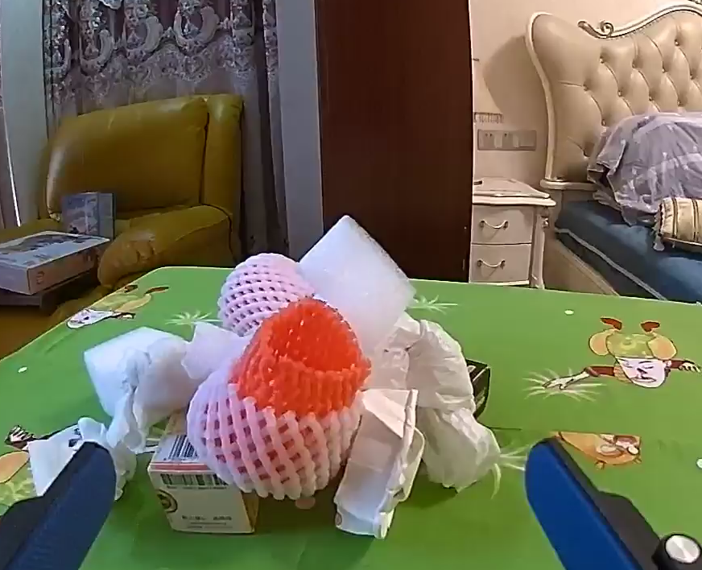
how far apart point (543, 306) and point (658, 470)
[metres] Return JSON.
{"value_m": 0.285}
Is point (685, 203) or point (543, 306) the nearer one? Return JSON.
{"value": "point (543, 306)"}
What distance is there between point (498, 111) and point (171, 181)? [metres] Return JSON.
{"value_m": 1.309}
